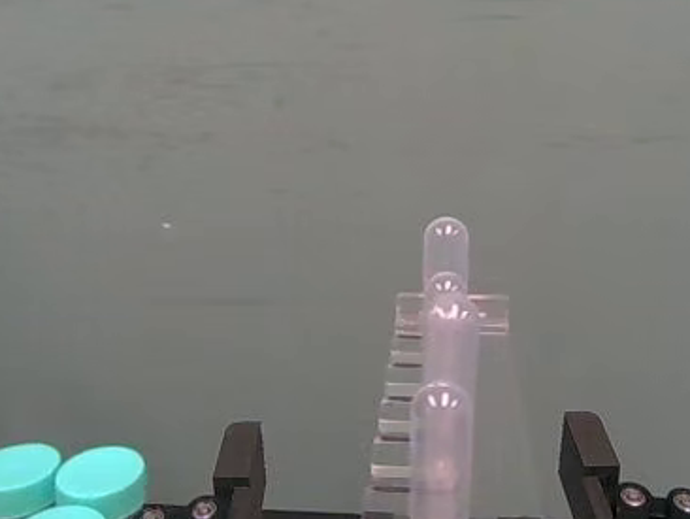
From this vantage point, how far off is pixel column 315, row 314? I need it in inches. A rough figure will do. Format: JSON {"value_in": 32}
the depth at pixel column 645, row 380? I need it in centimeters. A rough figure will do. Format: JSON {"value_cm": 79}
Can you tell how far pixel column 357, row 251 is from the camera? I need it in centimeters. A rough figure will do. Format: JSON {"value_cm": 78}
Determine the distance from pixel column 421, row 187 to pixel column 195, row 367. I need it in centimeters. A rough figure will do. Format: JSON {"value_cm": 33}
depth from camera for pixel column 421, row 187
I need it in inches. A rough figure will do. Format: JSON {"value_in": 29}
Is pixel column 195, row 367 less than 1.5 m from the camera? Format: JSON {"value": true}
